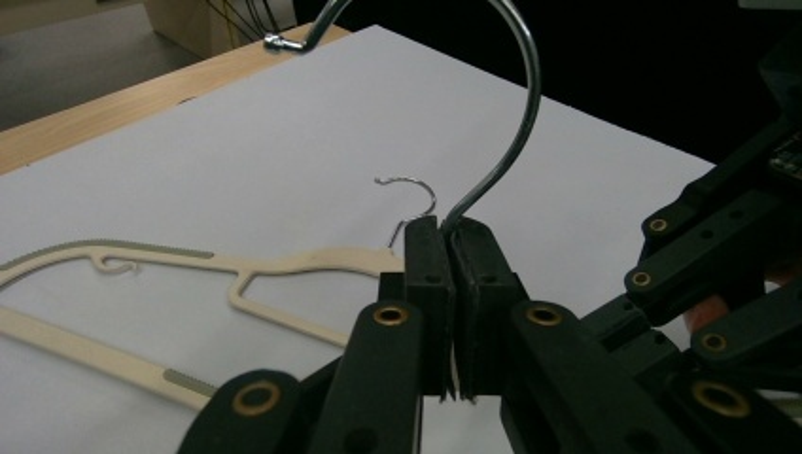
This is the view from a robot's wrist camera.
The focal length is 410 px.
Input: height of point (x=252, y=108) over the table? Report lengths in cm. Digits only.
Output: 0.0
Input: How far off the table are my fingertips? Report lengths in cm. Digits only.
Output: 12.9
